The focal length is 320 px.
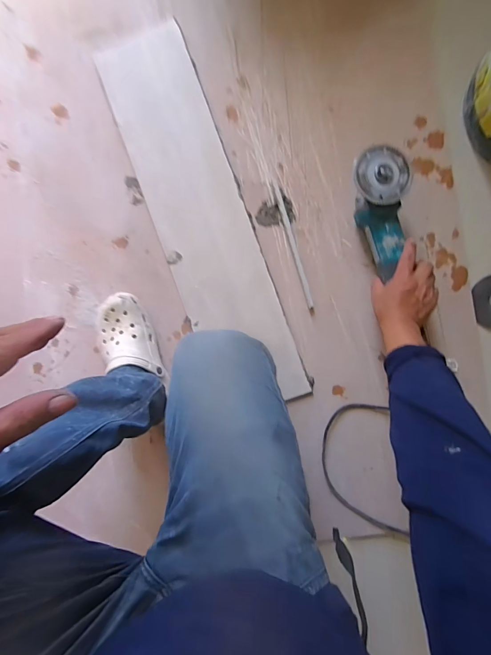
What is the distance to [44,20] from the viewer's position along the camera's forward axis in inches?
25.91

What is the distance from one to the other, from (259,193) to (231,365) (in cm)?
39.5

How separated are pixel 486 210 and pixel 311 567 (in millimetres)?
681

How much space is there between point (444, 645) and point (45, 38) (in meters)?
1.06

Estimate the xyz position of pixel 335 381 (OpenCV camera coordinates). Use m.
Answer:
(0.182, 0.109, 0.652)

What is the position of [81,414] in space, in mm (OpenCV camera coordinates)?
(-243, 128, 476)

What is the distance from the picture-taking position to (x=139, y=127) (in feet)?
2.13

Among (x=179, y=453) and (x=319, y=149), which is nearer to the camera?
(x=179, y=453)

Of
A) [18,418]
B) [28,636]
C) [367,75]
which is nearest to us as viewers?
[18,418]

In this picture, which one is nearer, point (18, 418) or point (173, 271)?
point (18, 418)

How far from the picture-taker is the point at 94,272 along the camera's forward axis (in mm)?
685

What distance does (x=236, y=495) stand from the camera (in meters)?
0.36

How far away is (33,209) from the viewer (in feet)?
2.22

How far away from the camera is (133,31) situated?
64.5 cm

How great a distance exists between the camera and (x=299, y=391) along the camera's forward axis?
644 millimetres

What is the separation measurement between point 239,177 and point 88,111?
13.33 inches

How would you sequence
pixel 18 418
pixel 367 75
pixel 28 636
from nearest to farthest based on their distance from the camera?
pixel 18 418, pixel 28 636, pixel 367 75

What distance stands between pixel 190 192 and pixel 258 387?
1.456 feet

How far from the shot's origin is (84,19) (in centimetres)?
65.2

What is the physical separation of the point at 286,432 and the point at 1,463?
315mm

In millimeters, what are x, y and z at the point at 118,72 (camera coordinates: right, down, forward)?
(-258, -515, 651)

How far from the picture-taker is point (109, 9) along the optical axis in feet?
2.12

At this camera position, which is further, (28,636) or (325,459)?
(325,459)
